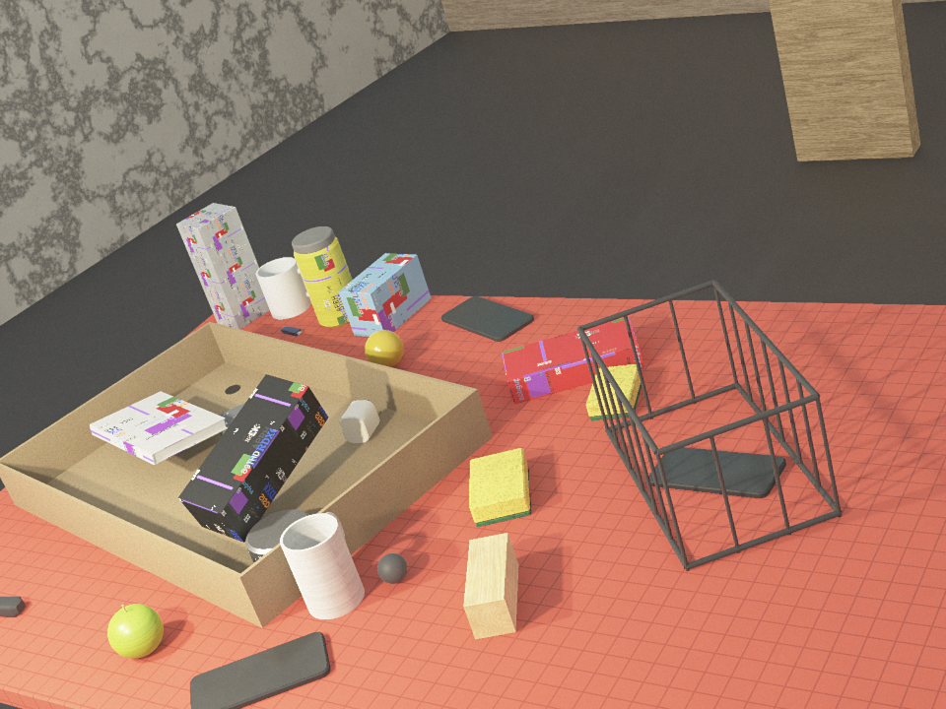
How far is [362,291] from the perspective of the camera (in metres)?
2.12

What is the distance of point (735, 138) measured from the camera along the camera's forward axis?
13.313ft

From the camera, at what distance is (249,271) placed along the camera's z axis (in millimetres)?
2320

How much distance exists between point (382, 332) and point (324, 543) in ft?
1.84

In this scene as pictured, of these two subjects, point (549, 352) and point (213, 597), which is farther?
point (549, 352)

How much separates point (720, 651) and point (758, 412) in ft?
1.32

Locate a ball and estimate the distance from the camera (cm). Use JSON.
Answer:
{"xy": [384, 348], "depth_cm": 202.7}

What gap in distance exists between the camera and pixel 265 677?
1.51 m

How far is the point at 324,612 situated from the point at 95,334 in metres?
2.74

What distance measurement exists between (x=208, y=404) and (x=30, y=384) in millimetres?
2005

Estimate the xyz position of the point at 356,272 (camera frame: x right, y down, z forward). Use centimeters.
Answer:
(-33.1, -23.3, 398.2)

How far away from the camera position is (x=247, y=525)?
1714 millimetres

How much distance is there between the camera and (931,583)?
1361 millimetres

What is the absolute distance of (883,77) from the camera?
354.3cm

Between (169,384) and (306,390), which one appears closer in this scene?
(306,390)

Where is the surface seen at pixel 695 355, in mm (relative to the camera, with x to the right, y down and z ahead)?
(293, 2, 1851)

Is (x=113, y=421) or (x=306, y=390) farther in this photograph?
(x=113, y=421)

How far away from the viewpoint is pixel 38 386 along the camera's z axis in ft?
12.82
